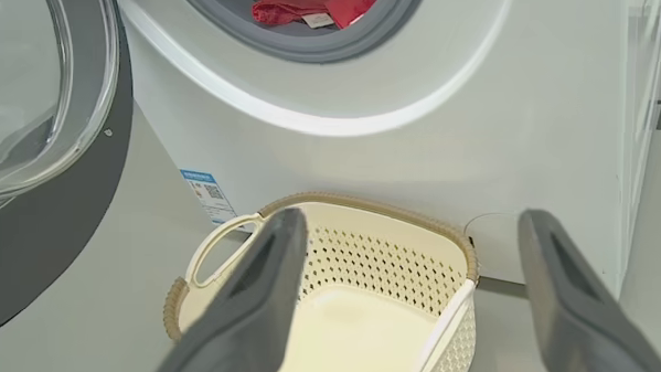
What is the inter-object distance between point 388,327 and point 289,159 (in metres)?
0.230

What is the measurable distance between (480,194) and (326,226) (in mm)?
198

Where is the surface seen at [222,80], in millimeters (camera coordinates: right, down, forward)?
(-121, -119, 640)

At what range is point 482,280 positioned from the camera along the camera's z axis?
0.653 m

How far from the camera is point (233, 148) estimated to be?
68.1 centimetres

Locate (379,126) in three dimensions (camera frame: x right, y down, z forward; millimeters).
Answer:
(48, -60, 547)

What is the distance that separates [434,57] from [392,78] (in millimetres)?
51

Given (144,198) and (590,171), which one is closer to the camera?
(590,171)

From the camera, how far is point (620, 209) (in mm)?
475

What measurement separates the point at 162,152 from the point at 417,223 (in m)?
0.736

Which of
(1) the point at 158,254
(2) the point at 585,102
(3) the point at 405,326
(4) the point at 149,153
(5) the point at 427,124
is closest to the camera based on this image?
(2) the point at 585,102

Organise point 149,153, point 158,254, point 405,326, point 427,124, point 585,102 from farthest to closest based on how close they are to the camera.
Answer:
1. point 149,153
2. point 158,254
3. point 405,326
4. point 427,124
5. point 585,102

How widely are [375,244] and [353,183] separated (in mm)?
75

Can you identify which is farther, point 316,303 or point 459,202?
point 316,303

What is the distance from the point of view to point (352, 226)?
25.00 inches

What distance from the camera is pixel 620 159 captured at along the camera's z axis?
1.446 feet

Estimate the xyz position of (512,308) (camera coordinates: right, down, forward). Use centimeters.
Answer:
(21.0, 14.1, 60.8)

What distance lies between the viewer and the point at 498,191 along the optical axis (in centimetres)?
52.2

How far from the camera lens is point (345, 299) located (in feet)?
2.254

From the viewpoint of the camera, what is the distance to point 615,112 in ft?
1.361

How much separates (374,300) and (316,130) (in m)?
0.226

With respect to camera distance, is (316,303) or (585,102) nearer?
(585,102)

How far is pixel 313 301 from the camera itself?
0.696 metres
